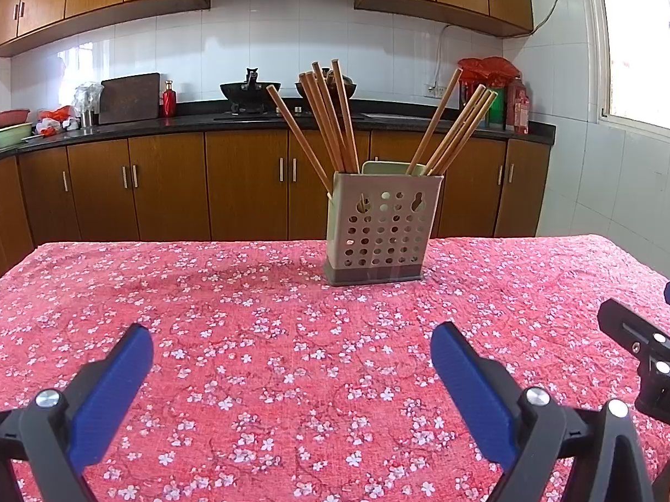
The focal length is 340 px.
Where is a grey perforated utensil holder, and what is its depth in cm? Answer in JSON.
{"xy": [382, 211], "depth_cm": 38.3}
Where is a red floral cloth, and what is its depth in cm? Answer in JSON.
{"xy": [293, 434], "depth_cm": 21.5}
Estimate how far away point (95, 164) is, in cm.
145.3
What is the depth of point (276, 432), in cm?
21.6
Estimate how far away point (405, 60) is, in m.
1.876
